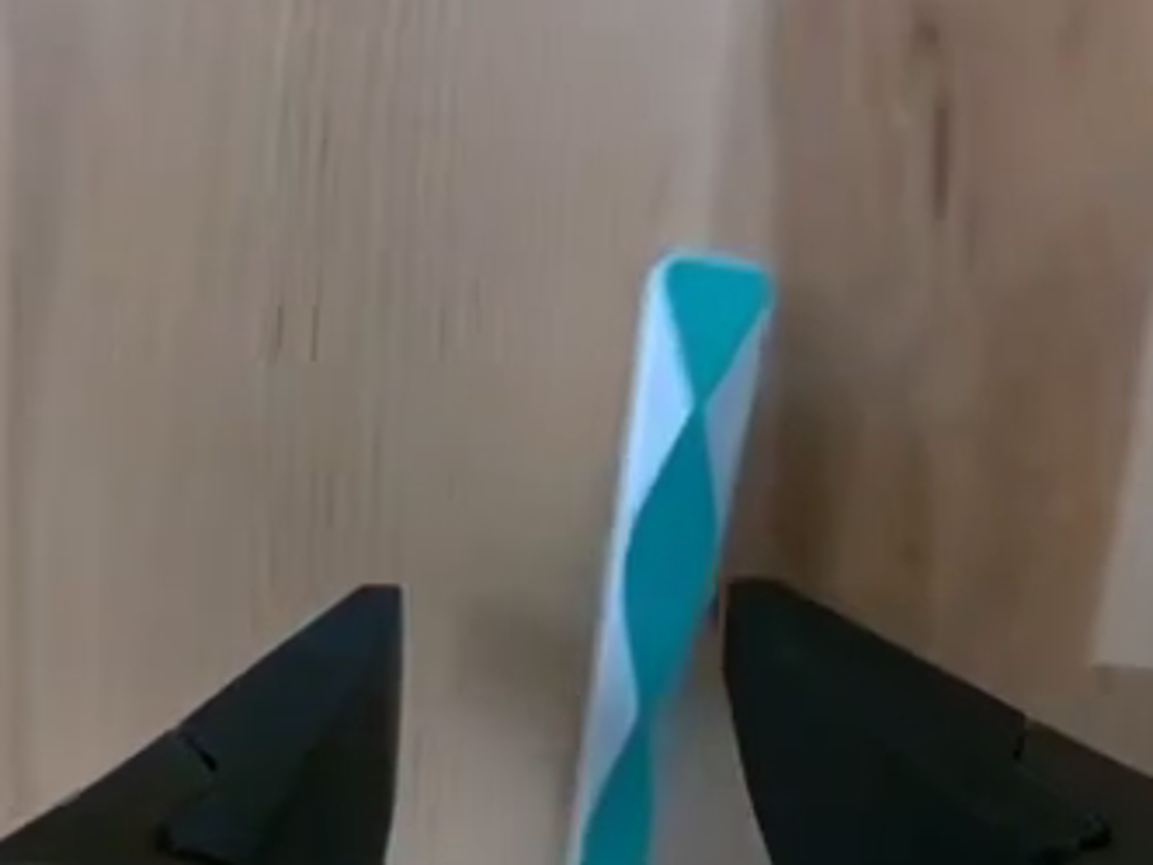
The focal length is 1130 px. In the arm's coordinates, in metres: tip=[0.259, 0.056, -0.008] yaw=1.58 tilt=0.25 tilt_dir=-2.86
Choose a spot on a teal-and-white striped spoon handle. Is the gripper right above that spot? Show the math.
Teal-and-white striped spoon handle: at (661, 588)
Where the gripper would land: (580, 636)
Offset right in the picture ≈ 0.007 m
Offset up in the picture ≈ 0.006 m
Picture right, in the arm's axes = (cos(yaw), sin(yaw)) = (cos(1.58), sin(1.58)) = (-0.009, 1.000)
Picture up, in the arm's axes = (-sin(yaw), cos(yaw)) = (-1.000, -0.009)
Move = offset right × picture right + offset up × picture up = 0.007 × (-0.009, 1.000) + 0.006 × (-1.000, -0.009) = (-0.006, 0.007) m
Target = tip + move = (0.259, 0.056) + (-0.006, 0.007) = (0.253, 0.063) m
Distance to move = √((-0.006)² + 0.007²) = 0.009 m
Lined up (within 0.02 m)? 0.009 < 0.02, so yes
